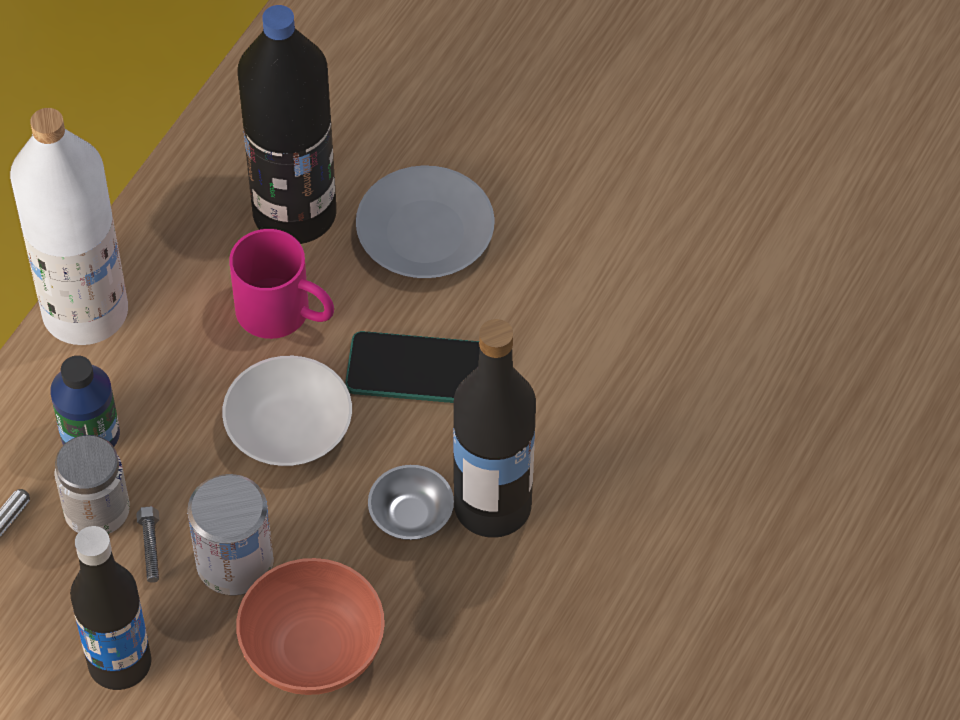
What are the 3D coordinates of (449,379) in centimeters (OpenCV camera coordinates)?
(-3.0, 1.9, 276.6)

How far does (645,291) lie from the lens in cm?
283.5

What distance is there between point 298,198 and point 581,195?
0.308 metres

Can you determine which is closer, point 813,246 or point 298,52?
point 298,52

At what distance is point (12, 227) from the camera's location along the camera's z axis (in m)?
3.915

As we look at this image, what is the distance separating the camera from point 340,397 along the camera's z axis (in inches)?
107.82

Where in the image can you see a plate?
(425,221)

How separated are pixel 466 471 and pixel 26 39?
174.6 cm

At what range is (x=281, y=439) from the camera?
273.2 cm

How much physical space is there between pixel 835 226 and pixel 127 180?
1.394 meters

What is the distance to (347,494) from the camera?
106.40 inches

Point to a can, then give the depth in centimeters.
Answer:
(230, 533), 255.2 centimeters

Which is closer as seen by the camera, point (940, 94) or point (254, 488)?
point (254, 488)

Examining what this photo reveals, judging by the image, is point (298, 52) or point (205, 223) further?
point (205, 223)

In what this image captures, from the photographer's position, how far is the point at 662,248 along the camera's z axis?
9.399 ft

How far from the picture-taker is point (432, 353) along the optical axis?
2783mm

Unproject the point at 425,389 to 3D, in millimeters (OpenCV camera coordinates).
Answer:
(-54, 29, 2759)

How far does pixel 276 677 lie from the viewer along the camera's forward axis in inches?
101.46

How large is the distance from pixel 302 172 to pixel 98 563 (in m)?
0.530
